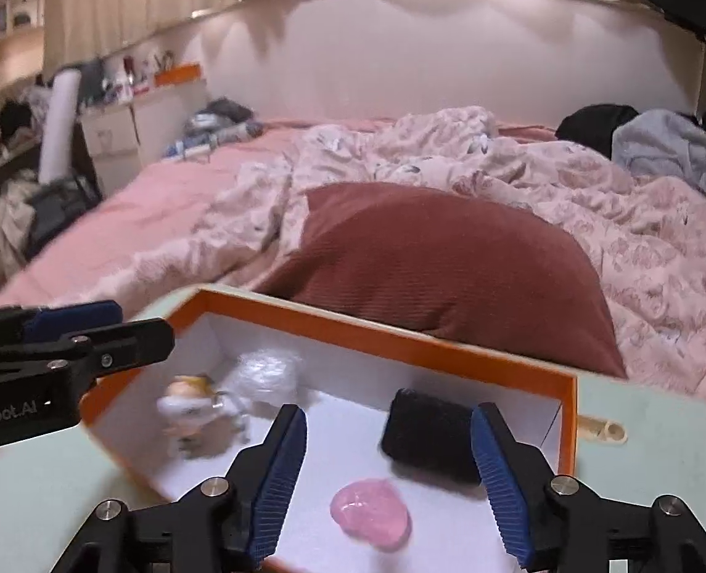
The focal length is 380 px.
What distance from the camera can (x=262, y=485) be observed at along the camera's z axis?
76 millimetres

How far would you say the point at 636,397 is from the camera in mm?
211

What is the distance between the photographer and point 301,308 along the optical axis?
0.725ft

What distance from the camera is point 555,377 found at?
0.534 feet

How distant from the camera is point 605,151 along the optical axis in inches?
32.75

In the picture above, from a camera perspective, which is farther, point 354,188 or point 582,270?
point 354,188

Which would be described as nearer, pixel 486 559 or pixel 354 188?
pixel 486 559

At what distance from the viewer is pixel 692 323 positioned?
0.35 meters

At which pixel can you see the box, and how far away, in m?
[389,339], 0.199 m

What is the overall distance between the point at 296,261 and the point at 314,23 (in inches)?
46.86

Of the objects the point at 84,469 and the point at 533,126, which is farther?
the point at 533,126

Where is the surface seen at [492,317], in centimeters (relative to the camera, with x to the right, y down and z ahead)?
(10.2, 2.2, 26.4)

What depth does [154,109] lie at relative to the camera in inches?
46.72

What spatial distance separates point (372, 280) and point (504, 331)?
0.368ft

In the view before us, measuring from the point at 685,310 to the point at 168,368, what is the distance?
1.873ft

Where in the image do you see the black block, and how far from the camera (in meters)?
[432, 444], 0.181 meters

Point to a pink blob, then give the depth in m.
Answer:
[370, 512], 0.173 m

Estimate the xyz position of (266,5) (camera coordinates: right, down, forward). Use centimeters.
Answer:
(-34.7, -105.1, 110.6)

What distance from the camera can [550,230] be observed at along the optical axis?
12.63 inches

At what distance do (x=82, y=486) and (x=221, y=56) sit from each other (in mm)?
1585
